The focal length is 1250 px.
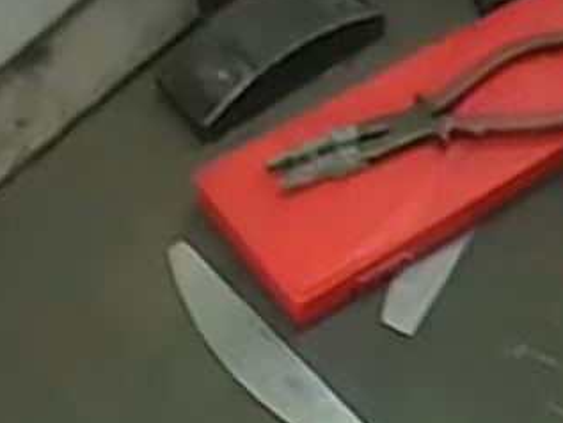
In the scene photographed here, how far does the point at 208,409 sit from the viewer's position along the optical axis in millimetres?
602

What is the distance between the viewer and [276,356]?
2.017 feet

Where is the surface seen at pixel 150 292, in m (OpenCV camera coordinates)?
(-0.067, 0.041, 0.645)

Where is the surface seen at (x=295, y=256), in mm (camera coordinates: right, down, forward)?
(7, 22, 608)

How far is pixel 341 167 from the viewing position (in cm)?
63.2

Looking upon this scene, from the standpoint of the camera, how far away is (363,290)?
0.631m

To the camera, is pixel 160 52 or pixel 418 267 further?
pixel 160 52

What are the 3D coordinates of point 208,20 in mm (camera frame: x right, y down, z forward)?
(-40, -107, 706)

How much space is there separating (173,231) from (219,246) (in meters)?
0.028

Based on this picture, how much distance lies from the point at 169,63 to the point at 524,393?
0.269 m

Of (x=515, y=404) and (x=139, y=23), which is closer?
(x=515, y=404)

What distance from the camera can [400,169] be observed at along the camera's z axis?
2.080 feet

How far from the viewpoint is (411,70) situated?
2.313 ft

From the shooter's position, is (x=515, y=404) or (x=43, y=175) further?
(x=43, y=175)

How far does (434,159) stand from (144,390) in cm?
18.5

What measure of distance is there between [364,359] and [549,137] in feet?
0.513

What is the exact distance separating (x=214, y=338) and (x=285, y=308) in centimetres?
3.8

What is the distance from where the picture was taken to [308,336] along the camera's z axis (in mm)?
618

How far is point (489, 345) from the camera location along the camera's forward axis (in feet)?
2.025

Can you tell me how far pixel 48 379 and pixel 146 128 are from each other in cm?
15.2

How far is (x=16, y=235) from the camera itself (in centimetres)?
68.0
